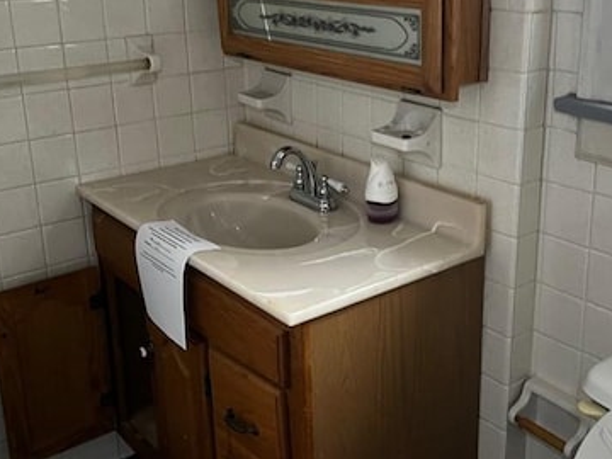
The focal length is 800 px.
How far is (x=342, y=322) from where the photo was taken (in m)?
1.41

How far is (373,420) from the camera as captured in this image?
1524 millimetres

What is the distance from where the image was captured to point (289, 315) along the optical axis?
1.34 meters

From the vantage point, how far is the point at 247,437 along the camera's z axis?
63.4 inches

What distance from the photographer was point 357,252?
5.16 ft

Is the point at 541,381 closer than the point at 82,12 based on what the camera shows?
Yes

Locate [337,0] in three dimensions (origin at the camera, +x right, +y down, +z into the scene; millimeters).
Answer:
(63, -454, 1576)

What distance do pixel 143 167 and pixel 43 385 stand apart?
593mm

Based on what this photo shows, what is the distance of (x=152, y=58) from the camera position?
201cm

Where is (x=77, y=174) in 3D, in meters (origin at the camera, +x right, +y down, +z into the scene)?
(-0.56, -0.14, 2.01)

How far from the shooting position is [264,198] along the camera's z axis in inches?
76.6

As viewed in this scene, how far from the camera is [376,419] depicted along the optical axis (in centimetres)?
153

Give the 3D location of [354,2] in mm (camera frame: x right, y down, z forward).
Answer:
(94, -440, 1538)

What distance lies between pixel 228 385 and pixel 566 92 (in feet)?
2.79

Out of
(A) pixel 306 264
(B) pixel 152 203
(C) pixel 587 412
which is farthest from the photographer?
(B) pixel 152 203

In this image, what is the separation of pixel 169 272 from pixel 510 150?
2.32 feet

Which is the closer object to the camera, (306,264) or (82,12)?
(306,264)

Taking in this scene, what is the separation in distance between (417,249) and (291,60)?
0.53 metres

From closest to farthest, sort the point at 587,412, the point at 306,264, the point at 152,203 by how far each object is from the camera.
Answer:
the point at 587,412
the point at 306,264
the point at 152,203

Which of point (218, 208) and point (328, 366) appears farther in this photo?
point (218, 208)

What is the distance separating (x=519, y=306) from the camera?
157cm

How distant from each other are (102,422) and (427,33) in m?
1.38

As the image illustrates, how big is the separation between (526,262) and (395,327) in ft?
0.95
